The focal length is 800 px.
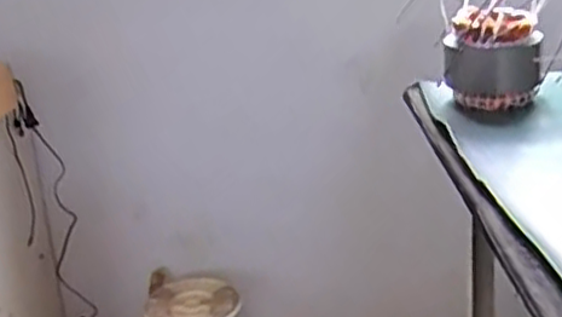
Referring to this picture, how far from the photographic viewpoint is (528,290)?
793 mm

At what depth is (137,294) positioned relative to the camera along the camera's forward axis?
191.8 cm

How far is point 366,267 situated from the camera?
6.999 feet

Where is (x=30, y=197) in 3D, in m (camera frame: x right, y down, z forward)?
(-0.525, 0.083, 1.661)

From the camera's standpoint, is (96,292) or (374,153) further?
(374,153)

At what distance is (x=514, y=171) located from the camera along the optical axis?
3.472 ft

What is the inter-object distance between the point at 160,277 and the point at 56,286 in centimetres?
24.0

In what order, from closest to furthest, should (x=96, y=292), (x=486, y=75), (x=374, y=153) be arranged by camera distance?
(x=486, y=75) < (x=96, y=292) < (x=374, y=153)

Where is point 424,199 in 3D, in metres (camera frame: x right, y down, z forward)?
(0.369, 0.104, 2.074)

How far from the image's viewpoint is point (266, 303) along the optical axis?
2.096 meters

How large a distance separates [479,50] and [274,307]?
3.454ft

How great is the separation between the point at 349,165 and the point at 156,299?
62.6 centimetres

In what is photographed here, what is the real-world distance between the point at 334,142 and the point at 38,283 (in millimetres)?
818

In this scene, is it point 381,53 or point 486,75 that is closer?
point 486,75

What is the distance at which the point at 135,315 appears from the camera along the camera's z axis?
6.317ft

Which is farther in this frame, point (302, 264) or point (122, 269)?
point (302, 264)

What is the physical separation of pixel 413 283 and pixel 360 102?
1.638ft

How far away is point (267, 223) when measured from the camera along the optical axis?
2083 millimetres

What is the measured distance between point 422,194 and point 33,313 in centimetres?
100.2

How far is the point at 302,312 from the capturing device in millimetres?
2120

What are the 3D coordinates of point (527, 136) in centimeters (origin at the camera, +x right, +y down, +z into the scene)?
(37.1, -3.4, 121.9)

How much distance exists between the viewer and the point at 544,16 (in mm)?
1294

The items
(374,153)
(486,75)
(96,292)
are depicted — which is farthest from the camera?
(374,153)
